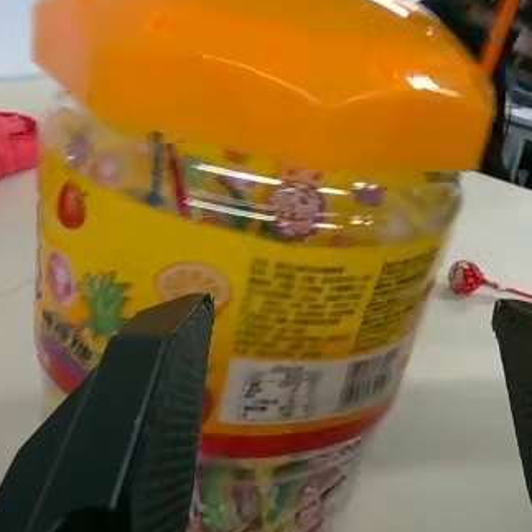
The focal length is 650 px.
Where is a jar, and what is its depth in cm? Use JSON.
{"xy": [259, 228], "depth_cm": 15.4}
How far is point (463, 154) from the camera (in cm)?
17.3
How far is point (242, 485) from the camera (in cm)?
19.4
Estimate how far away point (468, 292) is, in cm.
49.1
